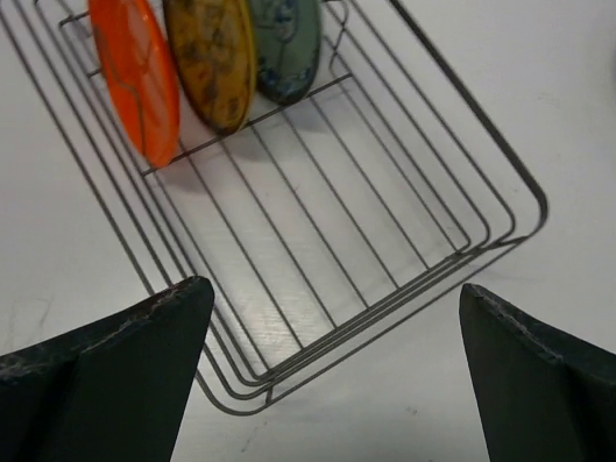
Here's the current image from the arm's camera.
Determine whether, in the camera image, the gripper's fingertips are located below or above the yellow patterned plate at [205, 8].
Below.

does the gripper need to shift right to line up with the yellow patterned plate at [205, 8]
No.

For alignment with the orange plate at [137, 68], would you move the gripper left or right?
Left.

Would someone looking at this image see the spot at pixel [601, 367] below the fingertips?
Yes.

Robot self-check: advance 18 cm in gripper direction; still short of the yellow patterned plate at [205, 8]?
Yes.

